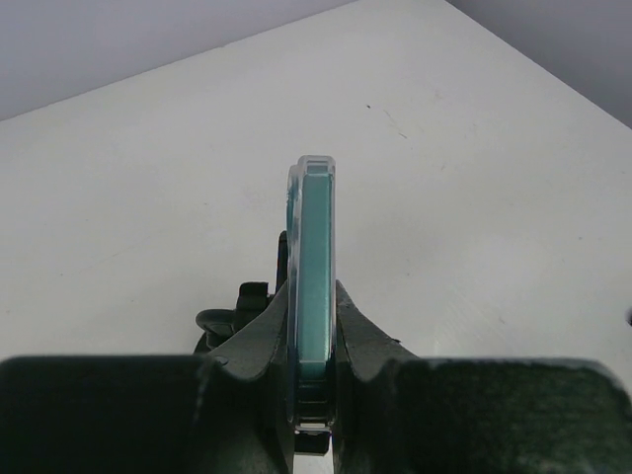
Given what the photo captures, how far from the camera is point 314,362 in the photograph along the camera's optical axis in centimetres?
9.2

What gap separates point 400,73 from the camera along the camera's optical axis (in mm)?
569

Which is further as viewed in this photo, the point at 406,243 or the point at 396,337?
the point at 406,243

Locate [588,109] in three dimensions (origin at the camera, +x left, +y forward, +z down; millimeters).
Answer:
(-393, 557, -195)

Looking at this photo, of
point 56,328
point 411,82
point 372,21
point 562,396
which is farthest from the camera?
point 372,21

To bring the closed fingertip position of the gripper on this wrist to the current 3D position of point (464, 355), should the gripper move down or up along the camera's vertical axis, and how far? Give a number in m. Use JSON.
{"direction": "down", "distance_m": 0.089}

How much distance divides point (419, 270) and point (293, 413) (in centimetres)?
33.2

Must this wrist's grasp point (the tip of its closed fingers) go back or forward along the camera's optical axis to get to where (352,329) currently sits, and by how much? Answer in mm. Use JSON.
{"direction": "back", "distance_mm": 54}

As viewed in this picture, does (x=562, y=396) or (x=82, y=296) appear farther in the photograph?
(x=82, y=296)

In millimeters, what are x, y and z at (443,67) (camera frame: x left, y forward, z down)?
(-190, 582, -266)

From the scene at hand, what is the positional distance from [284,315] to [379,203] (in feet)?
1.167

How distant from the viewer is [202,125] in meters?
0.490

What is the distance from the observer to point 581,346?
0.374m

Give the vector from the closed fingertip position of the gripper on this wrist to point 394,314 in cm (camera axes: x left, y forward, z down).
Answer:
(-7.6, 23.0, 5.3)

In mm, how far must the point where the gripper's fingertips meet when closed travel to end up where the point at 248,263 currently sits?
258

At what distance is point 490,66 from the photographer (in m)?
0.592

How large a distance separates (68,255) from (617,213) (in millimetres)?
618

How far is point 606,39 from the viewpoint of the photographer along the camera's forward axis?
1.805 feet

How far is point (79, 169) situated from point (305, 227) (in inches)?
17.31

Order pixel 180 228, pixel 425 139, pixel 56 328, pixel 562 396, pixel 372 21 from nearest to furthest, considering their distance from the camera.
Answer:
pixel 562 396, pixel 56 328, pixel 180 228, pixel 425 139, pixel 372 21

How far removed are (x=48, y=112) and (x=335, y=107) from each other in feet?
1.204

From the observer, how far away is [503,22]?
65.3 centimetres

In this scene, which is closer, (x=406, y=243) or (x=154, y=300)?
(x=154, y=300)

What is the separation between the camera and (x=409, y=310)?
38.2 cm

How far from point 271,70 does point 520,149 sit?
35.9 centimetres

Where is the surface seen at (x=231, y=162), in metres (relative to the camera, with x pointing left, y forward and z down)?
(0.104, 0.463, -0.097)

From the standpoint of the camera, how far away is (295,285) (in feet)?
0.331
